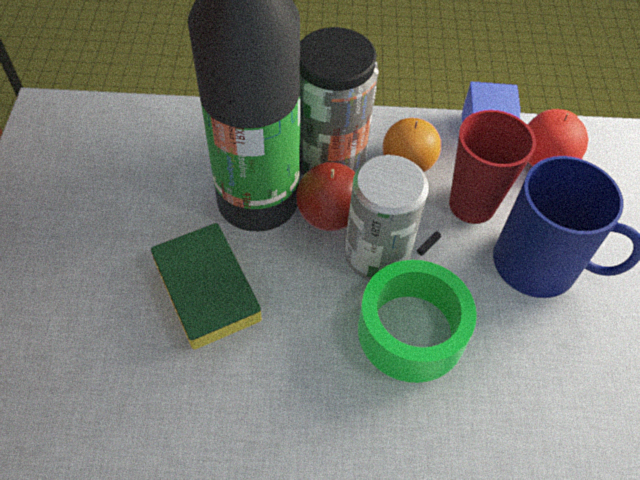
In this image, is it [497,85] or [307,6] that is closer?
[497,85]

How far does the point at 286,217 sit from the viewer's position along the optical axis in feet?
2.266

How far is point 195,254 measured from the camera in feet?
2.100

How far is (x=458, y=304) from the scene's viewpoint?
600 millimetres

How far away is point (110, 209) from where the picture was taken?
699 mm

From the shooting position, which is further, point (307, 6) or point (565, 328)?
point (307, 6)

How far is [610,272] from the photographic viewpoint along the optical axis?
0.633 m

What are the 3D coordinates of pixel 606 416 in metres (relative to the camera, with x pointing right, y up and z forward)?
(0.256, -0.158, 0.591)

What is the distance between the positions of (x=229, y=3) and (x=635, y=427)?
494mm

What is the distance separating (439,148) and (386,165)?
146 millimetres

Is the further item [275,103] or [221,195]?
[221,195]

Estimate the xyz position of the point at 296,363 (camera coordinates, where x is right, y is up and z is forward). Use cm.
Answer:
(-2.2, -11.4, 60.9)

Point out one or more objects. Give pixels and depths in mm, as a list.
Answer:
- can (384, 213): 561 mm

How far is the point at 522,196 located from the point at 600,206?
8.6cm

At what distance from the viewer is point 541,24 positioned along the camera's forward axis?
233.0 centimetres

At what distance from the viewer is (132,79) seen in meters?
2.116

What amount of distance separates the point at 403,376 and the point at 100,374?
0.897ft

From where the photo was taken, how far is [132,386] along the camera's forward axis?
59.2 centimetres
